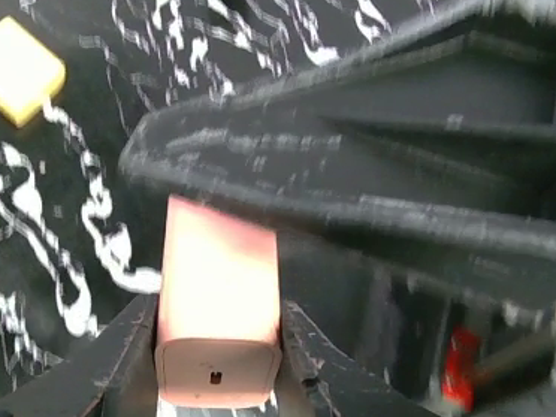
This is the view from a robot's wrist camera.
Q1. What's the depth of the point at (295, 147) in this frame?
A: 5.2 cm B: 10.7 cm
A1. B: 10.7 cm

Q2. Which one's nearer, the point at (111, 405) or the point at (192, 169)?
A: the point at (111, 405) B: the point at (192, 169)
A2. A: the point at (111, 405)

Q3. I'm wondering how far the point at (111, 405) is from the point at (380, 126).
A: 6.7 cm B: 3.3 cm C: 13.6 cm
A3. A: 6.7 cm

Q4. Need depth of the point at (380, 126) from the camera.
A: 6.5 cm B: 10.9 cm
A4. B: 10.9 cm

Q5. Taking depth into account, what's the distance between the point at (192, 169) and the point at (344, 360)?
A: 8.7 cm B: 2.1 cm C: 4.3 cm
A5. C: 4.3 cm

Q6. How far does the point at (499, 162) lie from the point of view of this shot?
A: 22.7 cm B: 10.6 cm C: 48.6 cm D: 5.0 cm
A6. B: 10.6 cm

